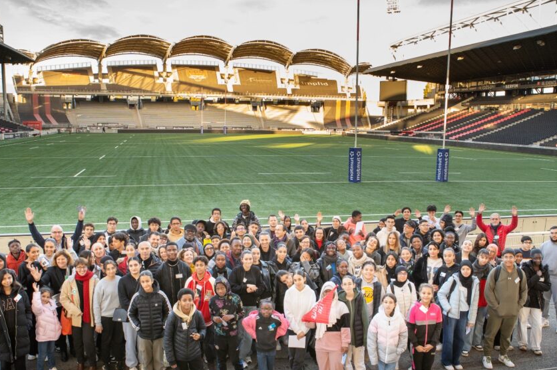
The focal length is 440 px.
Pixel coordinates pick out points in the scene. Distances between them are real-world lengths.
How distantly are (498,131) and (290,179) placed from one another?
36.9 meters

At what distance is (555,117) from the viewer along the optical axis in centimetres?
4769

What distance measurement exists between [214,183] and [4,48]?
37956 millimetres

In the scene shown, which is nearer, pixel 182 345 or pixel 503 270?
pixel 182 345

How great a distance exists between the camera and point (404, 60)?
5282 cm

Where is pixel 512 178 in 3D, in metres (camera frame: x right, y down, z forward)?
(12.94, -0.35, 24.45)

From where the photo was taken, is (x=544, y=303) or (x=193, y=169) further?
(x=193, y=169)

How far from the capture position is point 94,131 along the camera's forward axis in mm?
69805

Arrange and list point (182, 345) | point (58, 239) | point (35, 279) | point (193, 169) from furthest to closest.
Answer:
1. point (193, 169)
2. point (58, 239)
3. point (35, 279)
4. point (182, 345)

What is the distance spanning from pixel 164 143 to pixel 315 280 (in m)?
43.2

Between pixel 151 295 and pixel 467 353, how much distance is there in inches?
176

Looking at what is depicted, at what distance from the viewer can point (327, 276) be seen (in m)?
6.44

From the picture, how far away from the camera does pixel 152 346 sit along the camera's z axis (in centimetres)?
516

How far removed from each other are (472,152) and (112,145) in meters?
34.4

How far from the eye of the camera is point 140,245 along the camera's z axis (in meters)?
6.07

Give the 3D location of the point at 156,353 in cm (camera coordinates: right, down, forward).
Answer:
(-147, 204, 514)

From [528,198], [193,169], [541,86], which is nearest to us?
[528,198]

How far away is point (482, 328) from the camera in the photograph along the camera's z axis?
640 centimetres

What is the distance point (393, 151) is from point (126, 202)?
2970 cm

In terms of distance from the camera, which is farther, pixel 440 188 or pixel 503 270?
pixel 440 188

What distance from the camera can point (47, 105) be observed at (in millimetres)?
78461

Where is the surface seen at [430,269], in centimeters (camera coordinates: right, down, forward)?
(224, 125, 644)

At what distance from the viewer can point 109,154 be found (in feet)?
111
